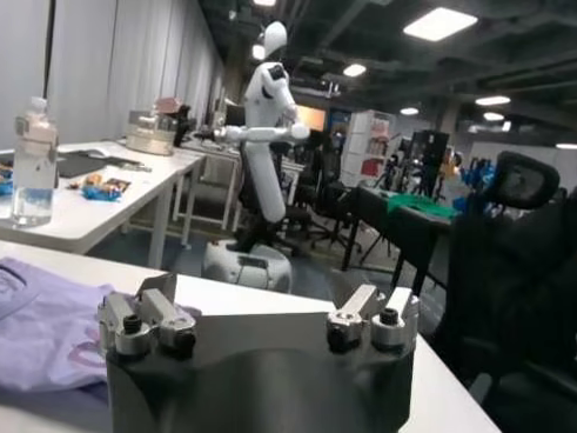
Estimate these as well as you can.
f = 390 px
[request] How distant is the point at 230,258 from the point at 477,119? In m, please. Roughly is fine.
[reply] 6.7
[request] How far back from the lens is the point at 537,94? In m, please. Roughly is fine.
[reply] 7.2
[request] From where this photo was taken, how far away is the point at 194,214? In m, please. Roughly is fine.
[reply] 4.0
[request] The point at 537,94 and the point at 430,366: distance? In m, please. Roughly is fine.
[reply] 8.3
